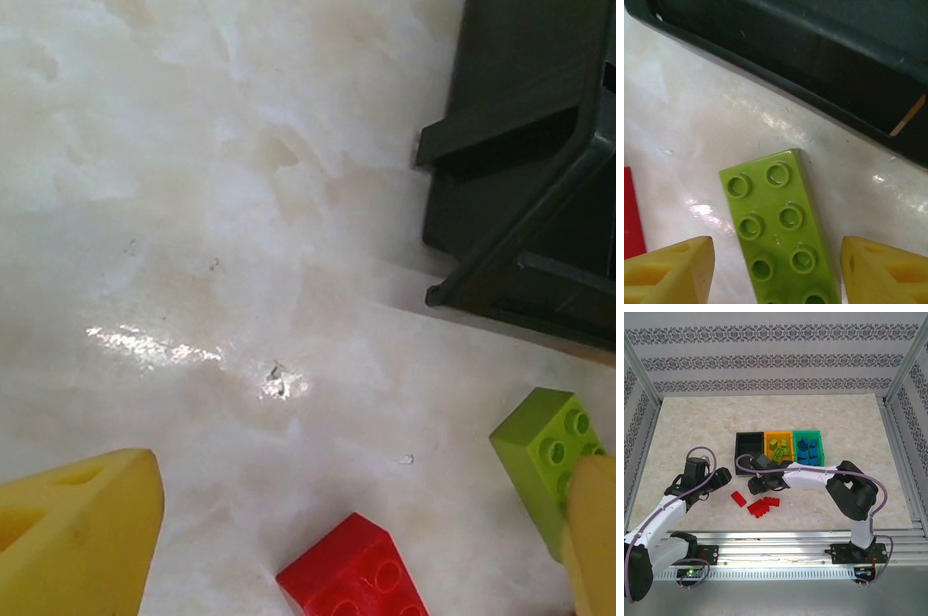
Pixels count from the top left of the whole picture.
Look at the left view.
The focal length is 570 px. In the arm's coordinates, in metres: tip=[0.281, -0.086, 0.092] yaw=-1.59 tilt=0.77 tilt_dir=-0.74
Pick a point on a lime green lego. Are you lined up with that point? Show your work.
Lime green lego: at (550, 450)
Going straight down, the gripper lands at: (213, 418)
Offset right in the picture ≈ 0.112 m
Offset up in the picture ≈ -0.016 m
Picture right, in the arm's axes = (cos(yaw), sin(yaw)) = (cos(-1.59), sin(-1.59)) = (-0.019, -1.000)
Picture up, in the arm's axes = (-sin(yaw), cos(yaw)) = (1.000, -0.019)
Move = offset right * picture right + offset up * picture up = 0.112 * (-0.019, -1.000) + (-0.016) * (1.000, -0.019) = (-0.018, -0.112) m
New position = tip + move = (0.281, -0.086) + (-0.018, -0.112) = (0.263, -0.198) m
Length of the move = sqrt((-0.018)^2 + (-0.112)^2) = 0.113 m
Lined up (within 0.02 m)? 0.113 >= 0.02, so no
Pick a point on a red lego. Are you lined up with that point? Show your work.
Red lego: at (364, 573)
Going straight down, the gripper lands at: (213, 418)
Offset right in the picture ≈ 0.038 m
Offset up in the picture ≈ -0.043 m
Picture right, in the arm's axes = (cos(yaw), sin(yaw)) = (cos(-1.59), sin(-1.59)) = (-0.019, -1.000)
Picture up, in the arm's axes = (-sin(yaw), cos(yaw)) = (1.000, -0.019)
Move = offset right * picture right + offset up * picture up = 0.038 * (-0.019, -1.000) + (-0.043) * (1.000, -0.019) = (-0.044, -0.037) m
New position = tip + move = (0.281, -0.086) + (-0.044, -0.037) = (0.237, -0.123) m
Length of the move = sqrt((-0.044)^2 + (-0.037)^2) = 0.057 m
Lined up (within 0.02 m)? 0.057 >= 0.02, so no
